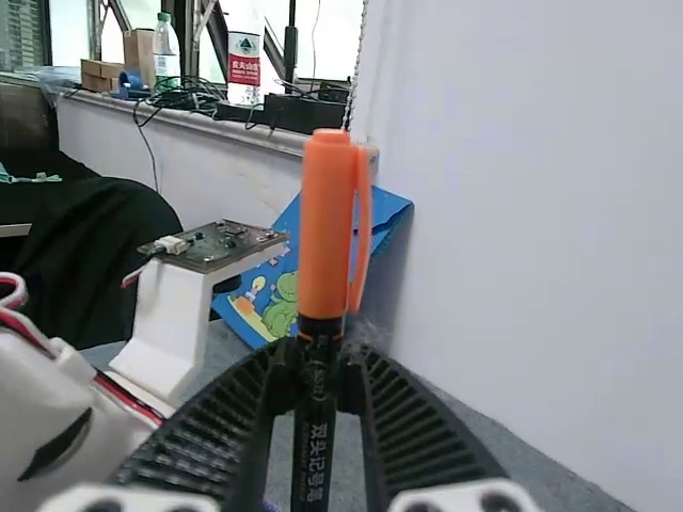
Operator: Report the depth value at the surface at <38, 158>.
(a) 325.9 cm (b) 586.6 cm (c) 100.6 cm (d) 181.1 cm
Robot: (d)
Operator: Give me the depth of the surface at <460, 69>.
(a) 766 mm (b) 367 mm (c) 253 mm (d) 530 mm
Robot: (d)
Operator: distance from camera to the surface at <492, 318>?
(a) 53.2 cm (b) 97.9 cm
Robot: (a)
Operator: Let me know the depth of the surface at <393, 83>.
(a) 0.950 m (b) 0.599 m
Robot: (b)
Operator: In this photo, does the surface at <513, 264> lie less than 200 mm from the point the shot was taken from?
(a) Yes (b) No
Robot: (b)
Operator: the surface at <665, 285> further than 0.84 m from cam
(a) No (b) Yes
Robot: (a)
